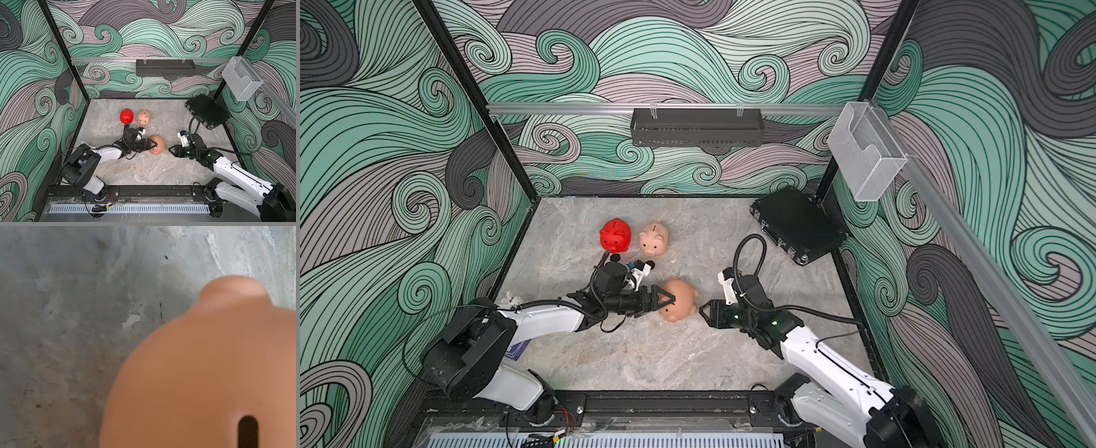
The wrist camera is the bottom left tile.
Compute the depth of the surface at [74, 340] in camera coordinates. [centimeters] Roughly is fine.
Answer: 15 cm.
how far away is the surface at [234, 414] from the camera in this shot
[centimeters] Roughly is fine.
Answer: 7 cm.
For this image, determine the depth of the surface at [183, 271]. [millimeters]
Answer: Somewhere near 187 mm.
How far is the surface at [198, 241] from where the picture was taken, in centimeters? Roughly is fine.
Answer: That's 20 cm.
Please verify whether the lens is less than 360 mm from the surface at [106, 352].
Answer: Yep
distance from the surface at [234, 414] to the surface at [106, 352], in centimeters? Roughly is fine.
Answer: Around 9 cm, point to point.
